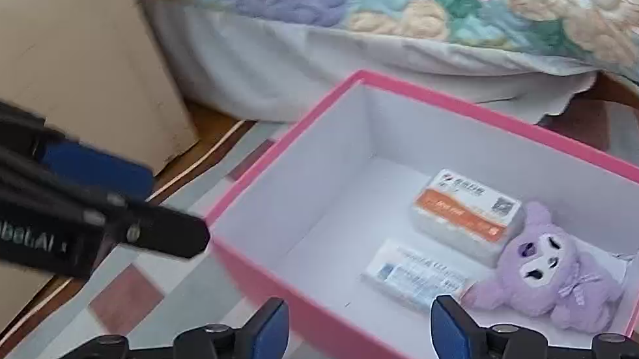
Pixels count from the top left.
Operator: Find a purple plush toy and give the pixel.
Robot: (547, 268)
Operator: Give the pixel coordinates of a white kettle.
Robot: I can't tell, because I don't see any white kettle.
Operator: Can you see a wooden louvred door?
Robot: No.
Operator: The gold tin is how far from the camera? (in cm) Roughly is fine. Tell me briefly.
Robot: I can't find the gold tin in this picture.
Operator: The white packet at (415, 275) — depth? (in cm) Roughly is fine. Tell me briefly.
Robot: Its depth is about 38 cm.
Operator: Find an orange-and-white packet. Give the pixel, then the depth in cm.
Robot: (469, 212), 40 cm
